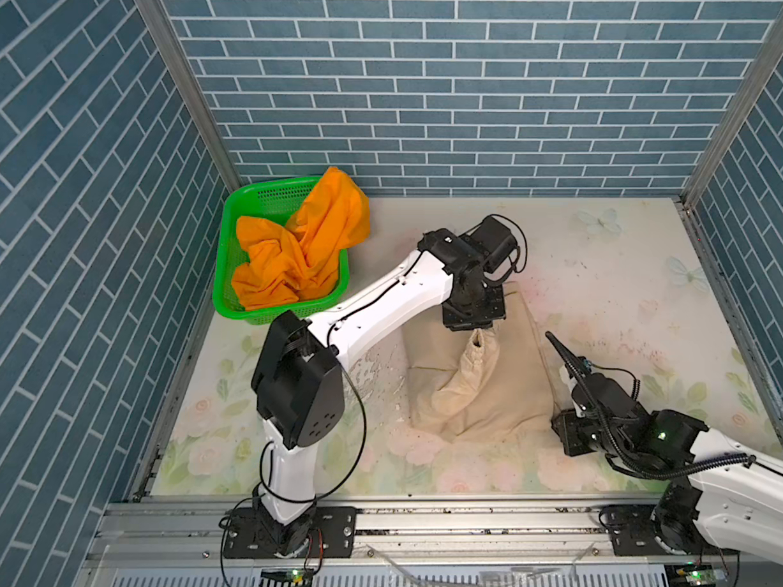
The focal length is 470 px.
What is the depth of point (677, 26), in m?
0.935
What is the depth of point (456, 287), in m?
0.615
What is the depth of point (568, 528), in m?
0.766
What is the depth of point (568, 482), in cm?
80.6
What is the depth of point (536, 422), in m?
0.842
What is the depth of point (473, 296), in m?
0.695
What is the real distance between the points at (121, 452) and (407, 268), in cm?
65.9
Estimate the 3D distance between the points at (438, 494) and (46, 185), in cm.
76.3
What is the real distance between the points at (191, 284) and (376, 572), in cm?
70.9
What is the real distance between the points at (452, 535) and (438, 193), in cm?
80.3
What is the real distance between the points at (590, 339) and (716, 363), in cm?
25.3
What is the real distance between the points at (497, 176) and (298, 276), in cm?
56.1
